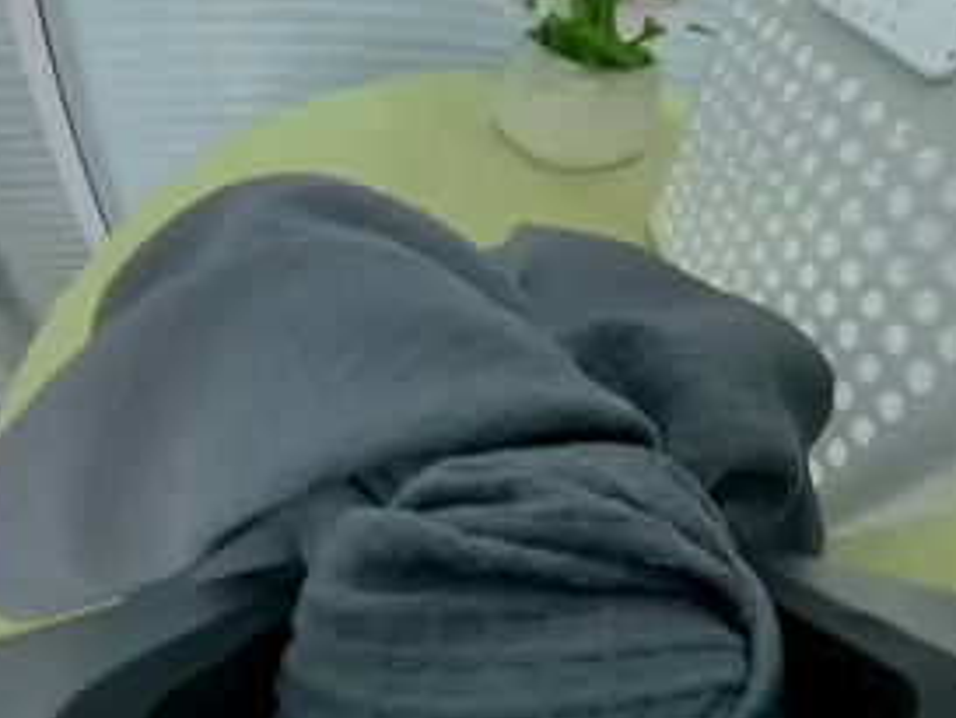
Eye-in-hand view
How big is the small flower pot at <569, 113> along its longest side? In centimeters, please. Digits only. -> 11.9
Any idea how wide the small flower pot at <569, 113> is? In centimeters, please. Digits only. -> 7.4
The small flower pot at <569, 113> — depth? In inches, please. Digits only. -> 13.7
